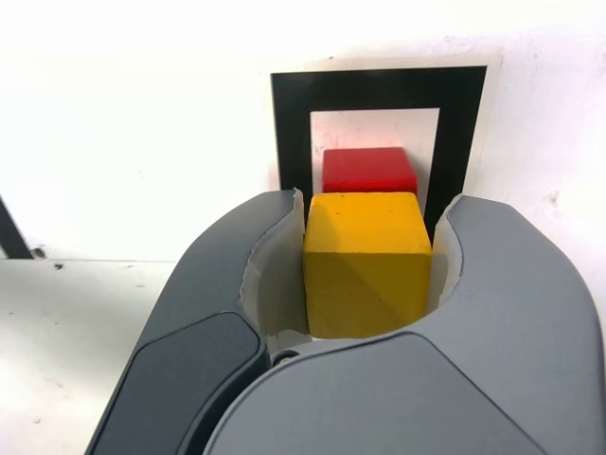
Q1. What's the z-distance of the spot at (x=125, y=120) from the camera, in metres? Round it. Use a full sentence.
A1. The spot at (x=125, y=120) is at a depth of 0.19 m.

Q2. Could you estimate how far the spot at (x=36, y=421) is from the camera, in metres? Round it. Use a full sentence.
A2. From the lens, the spot at (x=36, y=421) is about 0.36 m away.

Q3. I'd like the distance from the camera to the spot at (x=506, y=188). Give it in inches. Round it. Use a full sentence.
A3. The distance from the camera to the spot at (x=506, y=188) is 8 in.

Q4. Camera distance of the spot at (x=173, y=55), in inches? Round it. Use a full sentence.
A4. Along the camera's viewing axis, the spot at (x=173, y=55) is 7 in out.

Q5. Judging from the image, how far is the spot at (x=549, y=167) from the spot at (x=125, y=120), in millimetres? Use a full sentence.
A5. The spot at (x=549, y=167) and the spot at (x=125, y=120) sit about 218 mm from each other.

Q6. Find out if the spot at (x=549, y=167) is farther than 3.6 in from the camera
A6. Yes.

